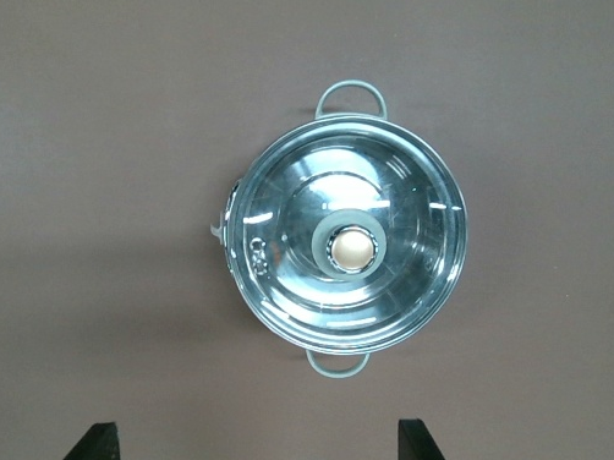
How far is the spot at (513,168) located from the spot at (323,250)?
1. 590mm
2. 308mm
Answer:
2.
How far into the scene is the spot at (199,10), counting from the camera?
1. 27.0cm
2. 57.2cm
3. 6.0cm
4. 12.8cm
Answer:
2.
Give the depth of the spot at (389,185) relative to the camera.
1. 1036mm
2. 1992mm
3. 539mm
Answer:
3.
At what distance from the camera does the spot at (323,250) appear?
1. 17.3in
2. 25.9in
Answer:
1.
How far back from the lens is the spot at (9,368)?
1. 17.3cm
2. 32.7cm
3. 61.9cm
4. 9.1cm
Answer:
3.
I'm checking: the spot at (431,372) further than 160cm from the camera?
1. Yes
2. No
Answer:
2.
